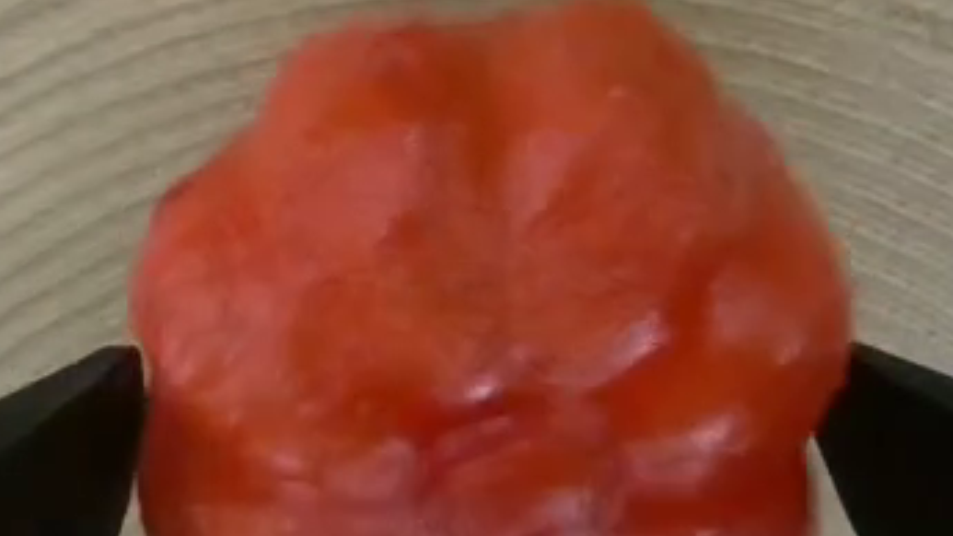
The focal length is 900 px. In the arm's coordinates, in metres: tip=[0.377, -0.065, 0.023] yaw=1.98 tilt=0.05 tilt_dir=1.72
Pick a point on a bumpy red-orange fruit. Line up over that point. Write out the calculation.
Bumpy red-orange fruit: pixel (490, 346)
Where the gripper would land: (477, 385)
Offset right in the image ≈ -0.002 m
Offset up in the image ≈ 0.020 m
Image right, in the arm's axes = (cos(yaw), sin(yaw)) = (cos(1.98), sin(1.98)) = (-0.398, 0.917)
Image up, in the arm's axes = (-sin(yaw), cos(yaw)) = (-0.917, -0.398)
Move = offset right × image right + offset up × image up = -0.002 × (-0.398, 0.917) + 0.020 × (-0.917, -0.398) = (-0.018, -0.010) m
Goal = tip + move = (0.377, -0.065) + (-0.018, -0.010) = (0.359, -0.075) m
Length of the move = √((-0.018)² + (-0.010)²) = 0.021 m
Lined up already (within 0.02 m)? 0.021 ≥ 0.02, so no
